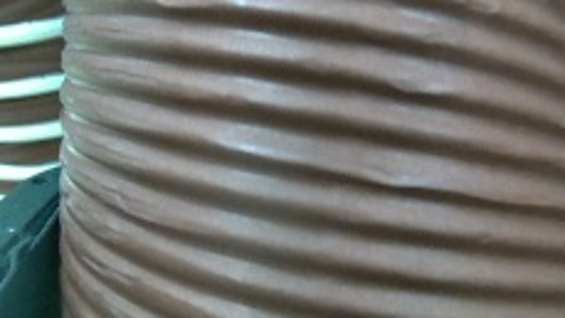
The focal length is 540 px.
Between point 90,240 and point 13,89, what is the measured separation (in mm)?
79

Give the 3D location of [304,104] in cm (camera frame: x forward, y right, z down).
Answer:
(5.2, 0.2, -0.5)

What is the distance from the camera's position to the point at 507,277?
5.5 cm

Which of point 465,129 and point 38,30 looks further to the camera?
point 38,30

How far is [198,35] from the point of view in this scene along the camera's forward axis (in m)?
0.054

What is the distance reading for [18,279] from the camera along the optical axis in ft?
0.216

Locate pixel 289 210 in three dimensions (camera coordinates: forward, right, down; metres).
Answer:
(0.052, 0.001, 0.005)

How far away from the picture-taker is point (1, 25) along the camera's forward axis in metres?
0.116

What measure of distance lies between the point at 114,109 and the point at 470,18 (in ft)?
0.128

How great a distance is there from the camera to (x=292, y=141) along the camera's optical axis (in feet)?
0.171

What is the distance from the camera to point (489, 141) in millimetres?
54

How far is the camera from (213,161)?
5.4 centimetres

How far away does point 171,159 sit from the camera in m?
0.056

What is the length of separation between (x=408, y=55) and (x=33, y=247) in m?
0.053

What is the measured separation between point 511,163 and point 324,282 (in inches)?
0.90

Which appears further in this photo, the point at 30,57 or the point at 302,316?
the point at 30,57

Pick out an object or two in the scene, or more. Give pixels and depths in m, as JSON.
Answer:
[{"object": "single brown cup", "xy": [334, 163], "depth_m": 0.052}]
